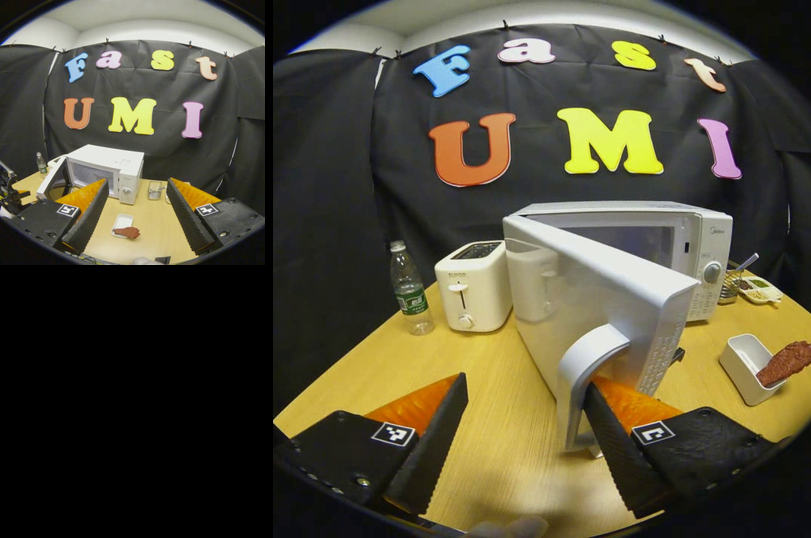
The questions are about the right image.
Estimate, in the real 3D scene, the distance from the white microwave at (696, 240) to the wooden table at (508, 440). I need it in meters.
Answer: I get 0.431 meters.
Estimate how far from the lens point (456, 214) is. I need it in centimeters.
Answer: Its depth is about 72.4 centimeters.
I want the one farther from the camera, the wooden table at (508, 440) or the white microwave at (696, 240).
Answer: The farther one is the white microwave.
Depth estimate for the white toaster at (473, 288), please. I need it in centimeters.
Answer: Somewhere near 40.2 centimeters.
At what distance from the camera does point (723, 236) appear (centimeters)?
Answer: Maybe 32.5 centimeters.
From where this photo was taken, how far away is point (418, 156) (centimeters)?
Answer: I'd estimate 64.9 centimeters.
